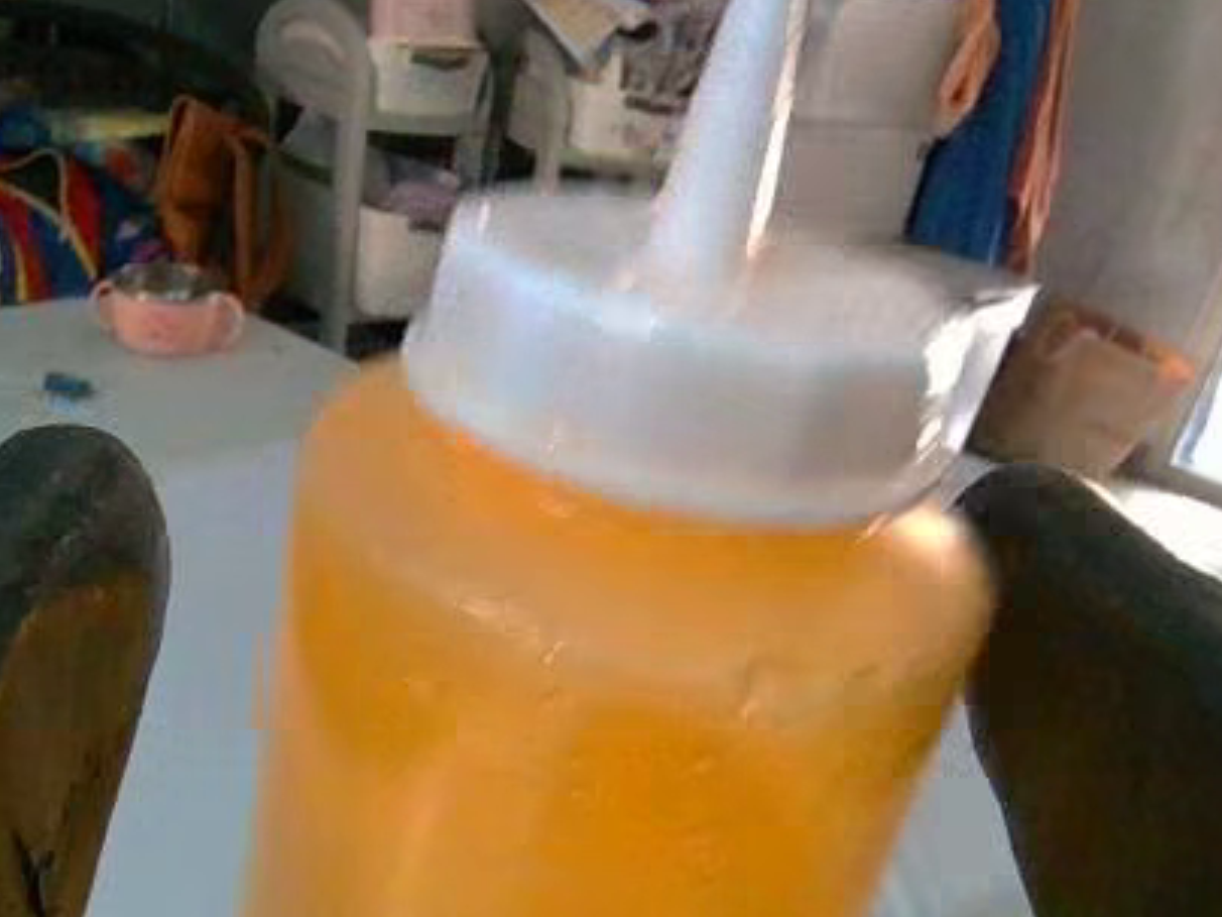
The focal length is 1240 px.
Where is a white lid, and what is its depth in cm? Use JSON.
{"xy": [676, 358], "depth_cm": 7.5}
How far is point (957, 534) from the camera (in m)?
0.089
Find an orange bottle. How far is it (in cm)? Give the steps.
Location: (633, 631)
Endpoints: (294, 544), (977, 637)
Span in the image = sqrt((977 - 294)**2 + (637 - 544)**2) = 689 px
Physical span ~ 4.7 cm
Distance = focal length * physical span / span in the image = 1240 * 4.7 / 689 = 8.5 cm
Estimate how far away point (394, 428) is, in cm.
8.9
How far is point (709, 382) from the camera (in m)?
0.075
